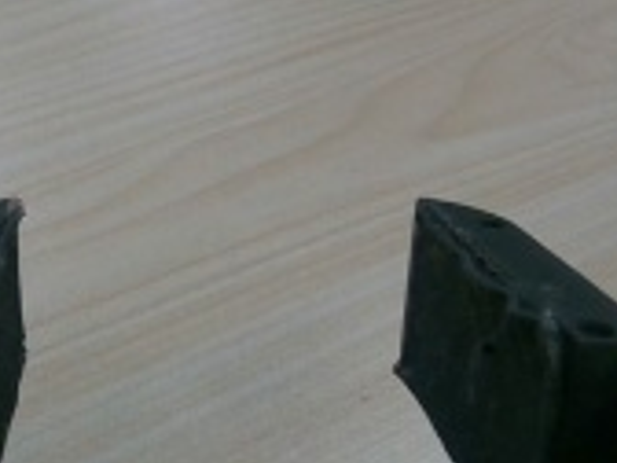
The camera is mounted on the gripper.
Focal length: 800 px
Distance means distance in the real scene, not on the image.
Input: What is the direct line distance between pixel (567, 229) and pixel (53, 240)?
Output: 12 centimeters
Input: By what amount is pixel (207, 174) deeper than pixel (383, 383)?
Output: 4 centimeters
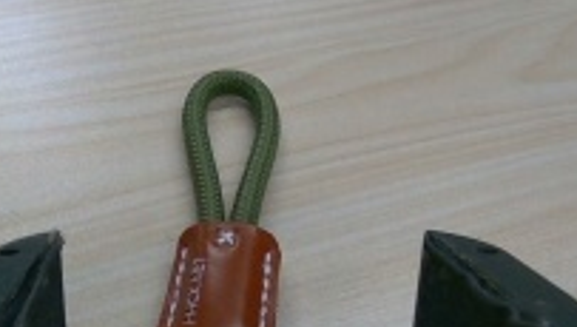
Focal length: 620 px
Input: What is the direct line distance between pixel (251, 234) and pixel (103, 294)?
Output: 4 centimeters
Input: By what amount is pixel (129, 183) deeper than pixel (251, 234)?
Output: 2 centimeters
